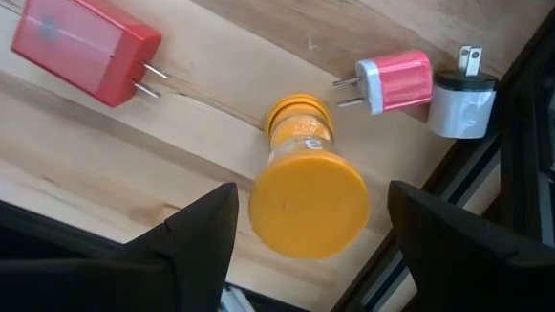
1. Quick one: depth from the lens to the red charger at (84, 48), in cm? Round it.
16 cm
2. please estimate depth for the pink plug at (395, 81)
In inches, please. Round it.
6 in
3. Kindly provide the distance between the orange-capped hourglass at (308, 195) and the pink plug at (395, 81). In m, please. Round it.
0.09 m
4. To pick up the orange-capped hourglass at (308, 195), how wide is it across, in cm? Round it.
3 cm
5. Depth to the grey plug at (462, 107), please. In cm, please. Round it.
17 cm
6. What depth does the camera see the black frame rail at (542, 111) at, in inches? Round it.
6 in
